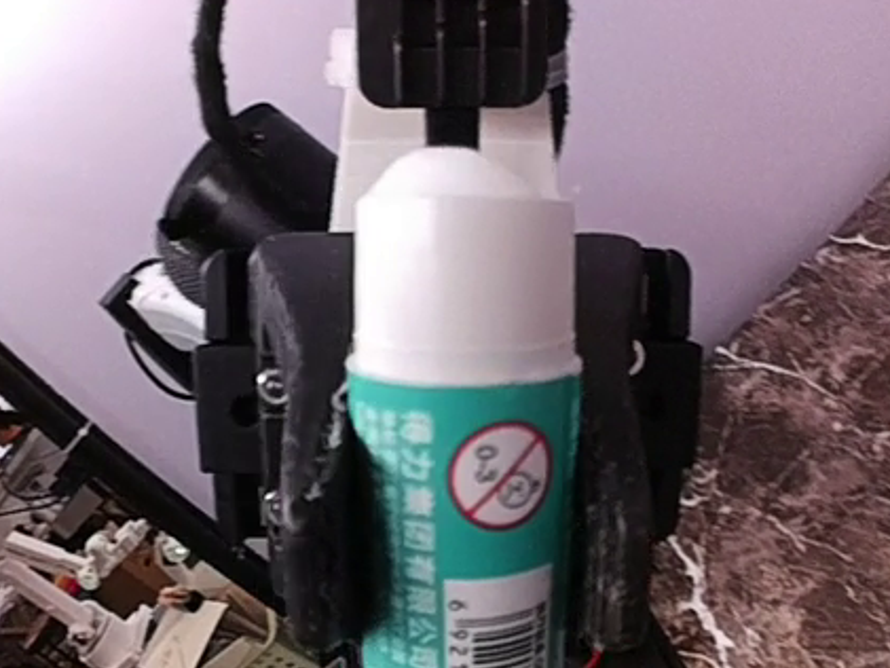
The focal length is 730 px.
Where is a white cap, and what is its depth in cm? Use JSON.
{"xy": [466, 258], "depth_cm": 5.9}
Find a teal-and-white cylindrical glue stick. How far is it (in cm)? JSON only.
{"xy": [466, 366], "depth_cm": 6.0}
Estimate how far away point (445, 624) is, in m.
0.065
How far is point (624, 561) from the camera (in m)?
0.065
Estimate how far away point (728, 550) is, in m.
0.484
